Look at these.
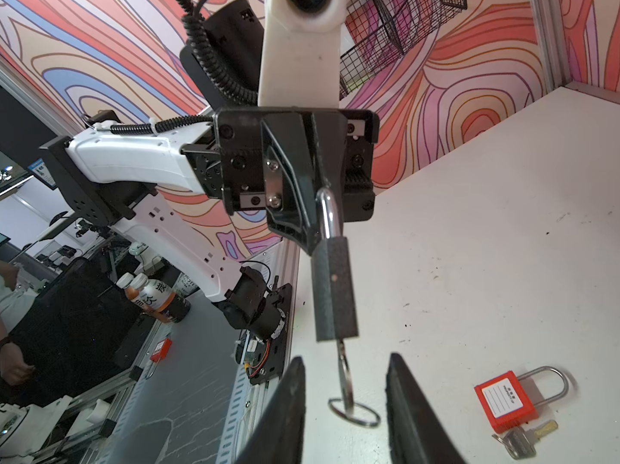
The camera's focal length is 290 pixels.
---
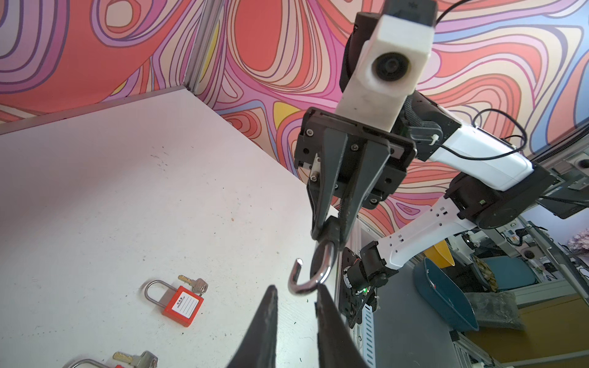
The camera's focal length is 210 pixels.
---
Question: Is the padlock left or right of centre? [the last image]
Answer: left

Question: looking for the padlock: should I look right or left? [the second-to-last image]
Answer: right

